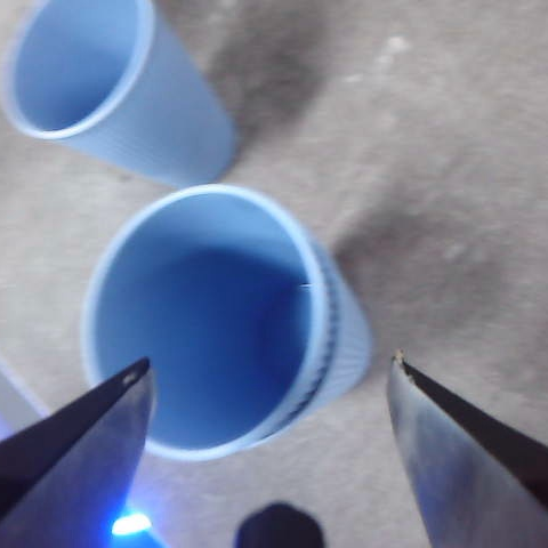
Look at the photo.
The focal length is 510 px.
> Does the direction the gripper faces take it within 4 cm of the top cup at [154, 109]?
No
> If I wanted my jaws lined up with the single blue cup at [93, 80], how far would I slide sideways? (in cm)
Left: 9.7 cm
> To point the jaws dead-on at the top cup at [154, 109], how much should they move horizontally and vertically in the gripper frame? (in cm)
Left: 5.3 cm, up: 5.7 cm
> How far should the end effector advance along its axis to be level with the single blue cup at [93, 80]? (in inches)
7.3 in
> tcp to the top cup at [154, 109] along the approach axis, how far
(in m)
0.131 m
